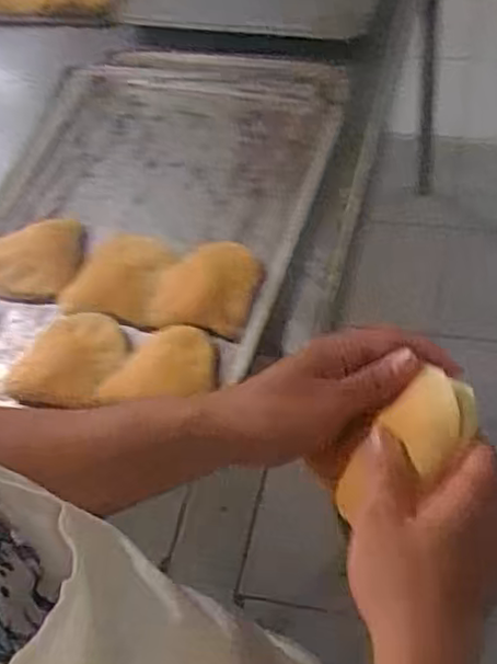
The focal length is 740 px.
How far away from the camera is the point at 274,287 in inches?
28.22

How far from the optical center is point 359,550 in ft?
1.22

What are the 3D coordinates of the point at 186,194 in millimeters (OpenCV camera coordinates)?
(-66, -150, 812)

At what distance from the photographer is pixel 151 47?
964 mm

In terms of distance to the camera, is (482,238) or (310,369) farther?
(482,238)

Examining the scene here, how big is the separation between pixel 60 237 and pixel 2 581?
0.52 meters

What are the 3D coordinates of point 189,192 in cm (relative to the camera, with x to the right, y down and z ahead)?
(-6.2, -15.2, 81.2)

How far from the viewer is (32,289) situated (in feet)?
2.55

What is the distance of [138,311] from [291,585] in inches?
33.42

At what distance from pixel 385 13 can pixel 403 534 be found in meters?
0.91

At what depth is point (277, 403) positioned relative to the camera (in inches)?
17.30

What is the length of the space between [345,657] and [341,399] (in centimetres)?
104.6

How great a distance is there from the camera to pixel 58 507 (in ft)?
0.99

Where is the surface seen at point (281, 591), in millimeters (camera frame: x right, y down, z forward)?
(65, 487, 1397)

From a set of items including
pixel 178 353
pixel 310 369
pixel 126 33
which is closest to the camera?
pixel 310 369

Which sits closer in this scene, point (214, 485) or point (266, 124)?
point (266, 124)

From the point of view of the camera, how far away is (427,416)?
1.370 feet

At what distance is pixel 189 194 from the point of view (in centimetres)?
80.8

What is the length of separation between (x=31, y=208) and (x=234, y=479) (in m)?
0.73

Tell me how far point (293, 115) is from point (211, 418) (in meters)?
0.50

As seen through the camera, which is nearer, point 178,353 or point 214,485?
point 178,353

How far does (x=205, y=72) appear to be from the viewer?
915 mm

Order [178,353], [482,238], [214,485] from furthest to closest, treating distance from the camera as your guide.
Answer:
[482,238] → [214,485] → [178,353]
